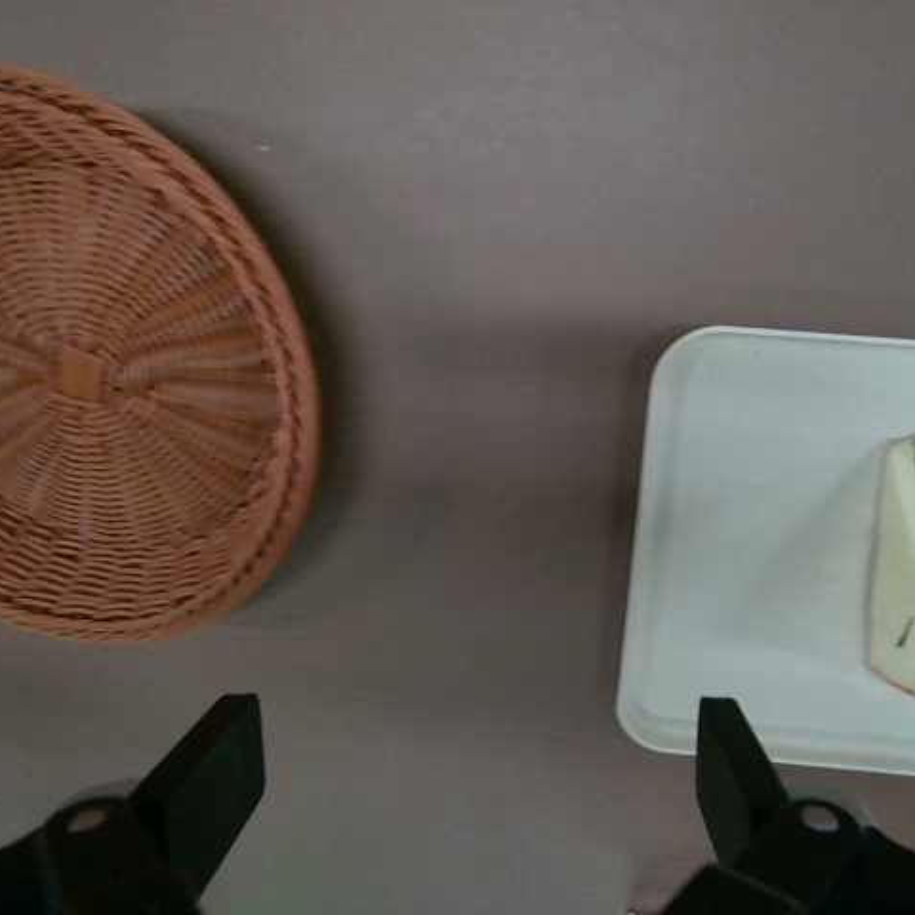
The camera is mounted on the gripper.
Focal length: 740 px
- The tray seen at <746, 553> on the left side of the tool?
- No
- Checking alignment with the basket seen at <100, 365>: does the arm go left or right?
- Left
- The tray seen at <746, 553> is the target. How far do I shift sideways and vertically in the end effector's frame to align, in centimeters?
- 13.1 centimeters right and 4.0 centimeters down
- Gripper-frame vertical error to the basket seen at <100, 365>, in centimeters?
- 6.7 centimeters up
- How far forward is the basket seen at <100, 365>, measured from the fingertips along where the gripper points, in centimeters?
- 25.7 centimeters
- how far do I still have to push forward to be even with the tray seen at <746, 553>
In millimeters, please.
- 256 millimeters
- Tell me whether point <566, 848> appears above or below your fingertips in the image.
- Below
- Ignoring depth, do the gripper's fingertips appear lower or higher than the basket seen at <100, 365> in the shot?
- Lower
